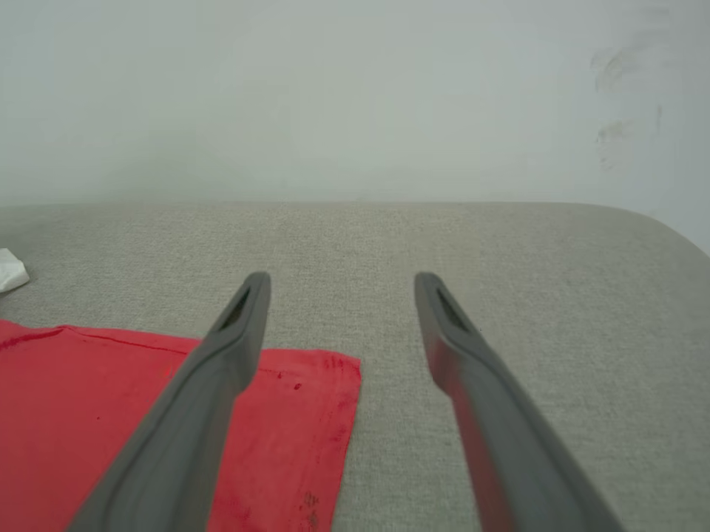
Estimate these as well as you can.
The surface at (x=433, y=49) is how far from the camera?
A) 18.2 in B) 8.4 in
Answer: A)
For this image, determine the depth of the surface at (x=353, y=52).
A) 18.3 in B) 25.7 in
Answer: A)
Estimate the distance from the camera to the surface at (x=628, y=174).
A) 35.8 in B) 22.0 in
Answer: B)
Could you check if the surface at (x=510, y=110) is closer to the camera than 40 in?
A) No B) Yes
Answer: B)
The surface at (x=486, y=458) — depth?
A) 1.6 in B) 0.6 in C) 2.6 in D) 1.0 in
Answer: C)
